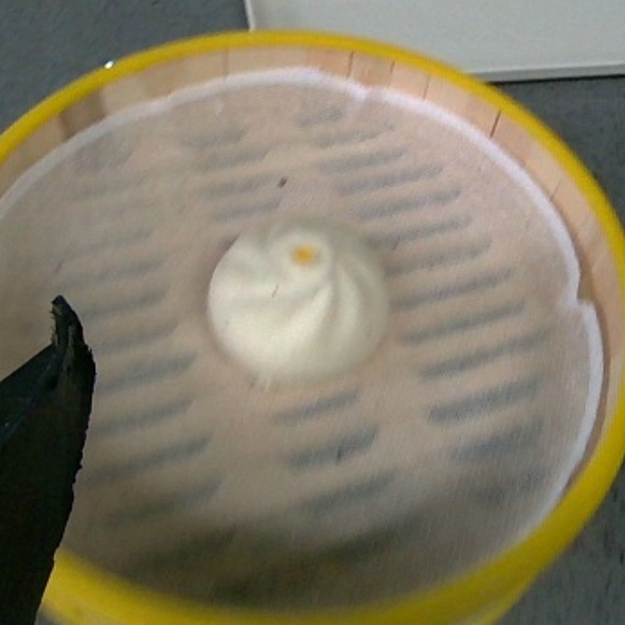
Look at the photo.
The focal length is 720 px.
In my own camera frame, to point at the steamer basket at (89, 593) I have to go down.
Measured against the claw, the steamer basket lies left.
